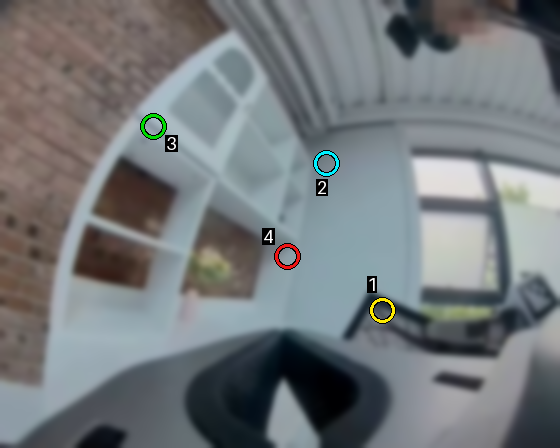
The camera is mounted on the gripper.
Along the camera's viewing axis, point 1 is 22 centimeters out.
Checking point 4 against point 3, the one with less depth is point 3.
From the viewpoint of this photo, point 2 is 162 centimeters away.
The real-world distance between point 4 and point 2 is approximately 107 centimeters.
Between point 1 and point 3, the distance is 61 centimeters.
